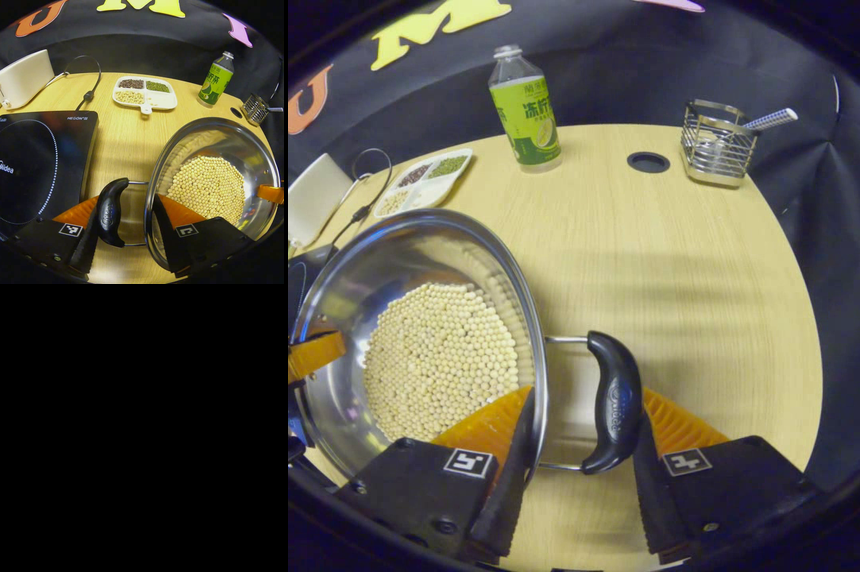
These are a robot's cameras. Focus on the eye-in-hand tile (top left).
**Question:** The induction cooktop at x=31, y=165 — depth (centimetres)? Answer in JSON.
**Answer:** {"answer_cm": 11.4}

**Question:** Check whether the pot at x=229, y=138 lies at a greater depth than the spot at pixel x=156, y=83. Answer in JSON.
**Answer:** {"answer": false}

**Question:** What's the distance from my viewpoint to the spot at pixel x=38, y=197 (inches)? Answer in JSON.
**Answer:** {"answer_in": 3.7}

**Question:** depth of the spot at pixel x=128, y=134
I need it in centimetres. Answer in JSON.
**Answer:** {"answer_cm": 22.9}

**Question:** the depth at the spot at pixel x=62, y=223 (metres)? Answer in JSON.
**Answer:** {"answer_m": 0.060}

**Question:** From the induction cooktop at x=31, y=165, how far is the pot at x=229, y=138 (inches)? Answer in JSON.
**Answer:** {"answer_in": 12.6}

